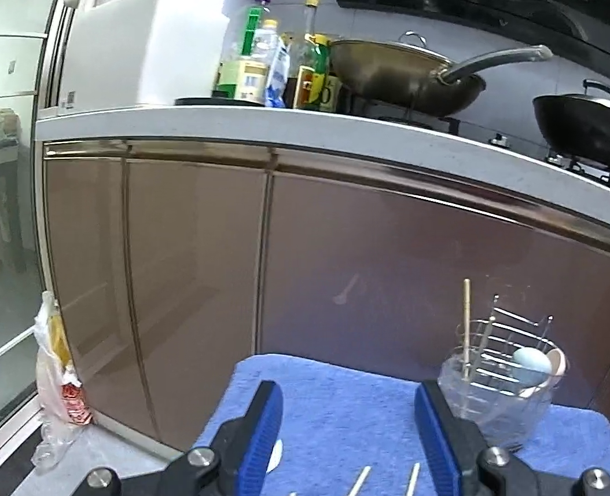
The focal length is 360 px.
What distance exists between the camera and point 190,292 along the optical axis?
0.546m

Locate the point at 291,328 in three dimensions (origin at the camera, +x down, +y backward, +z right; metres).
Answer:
(0.116, -0.510, -0.020)

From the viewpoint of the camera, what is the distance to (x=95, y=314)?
642 millimetres

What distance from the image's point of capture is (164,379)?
63.0 centimetres

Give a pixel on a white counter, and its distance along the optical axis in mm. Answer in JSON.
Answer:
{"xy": [412, 142], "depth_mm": 386}

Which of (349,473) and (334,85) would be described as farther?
(334,85)

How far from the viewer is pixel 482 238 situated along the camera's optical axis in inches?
15.63

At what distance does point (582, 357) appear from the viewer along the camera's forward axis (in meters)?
0.390

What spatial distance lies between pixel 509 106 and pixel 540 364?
79.1 centimetres

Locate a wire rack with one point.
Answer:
(498,392)

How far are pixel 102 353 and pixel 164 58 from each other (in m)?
0.601

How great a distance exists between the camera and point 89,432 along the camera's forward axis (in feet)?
2.537

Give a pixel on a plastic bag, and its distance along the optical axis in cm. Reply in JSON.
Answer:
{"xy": [55, 398], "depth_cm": 72.8}

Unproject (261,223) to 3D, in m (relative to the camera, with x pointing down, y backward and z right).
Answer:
(-0.033, -0.477, -0.058)

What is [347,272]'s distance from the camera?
18.16 inches

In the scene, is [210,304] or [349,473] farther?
[210,304]

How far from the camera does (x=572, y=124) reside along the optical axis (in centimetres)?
50.7

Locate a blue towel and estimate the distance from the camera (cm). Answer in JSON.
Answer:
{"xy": [342, 416], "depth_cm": 39.9}

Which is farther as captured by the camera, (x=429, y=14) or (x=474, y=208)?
(x=429, y=14)

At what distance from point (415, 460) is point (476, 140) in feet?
2.721
